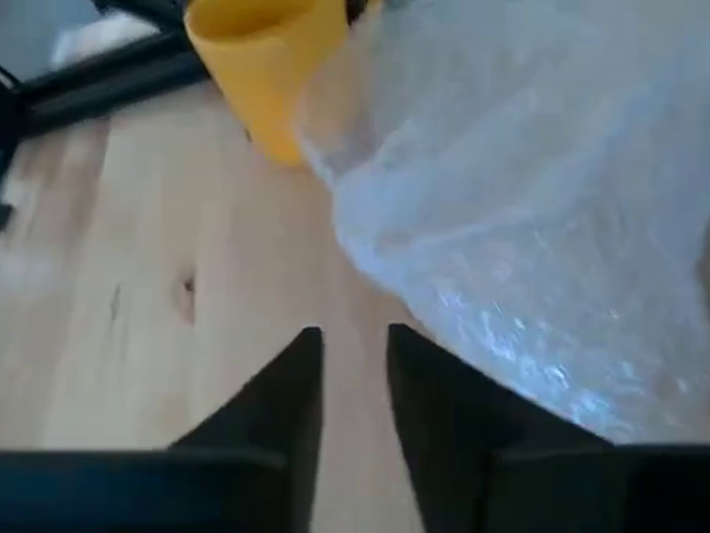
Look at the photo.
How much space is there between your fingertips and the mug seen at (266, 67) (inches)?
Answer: Approx. 7.5 inches
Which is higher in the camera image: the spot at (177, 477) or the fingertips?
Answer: The fingertips
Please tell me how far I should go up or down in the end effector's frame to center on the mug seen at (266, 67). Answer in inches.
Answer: Up 2.6 inches
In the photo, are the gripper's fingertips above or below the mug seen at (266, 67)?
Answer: Below
